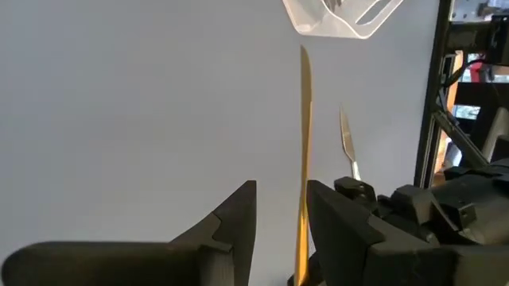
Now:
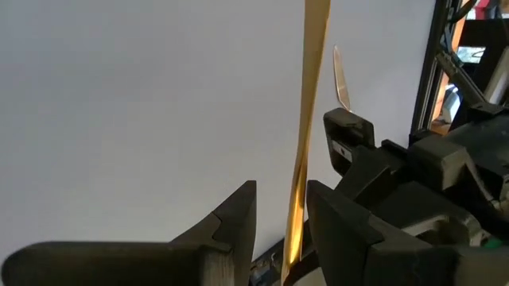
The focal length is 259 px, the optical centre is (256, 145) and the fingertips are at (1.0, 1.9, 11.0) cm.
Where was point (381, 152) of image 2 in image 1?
[377, 204]
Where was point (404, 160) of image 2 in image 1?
[391, 207]
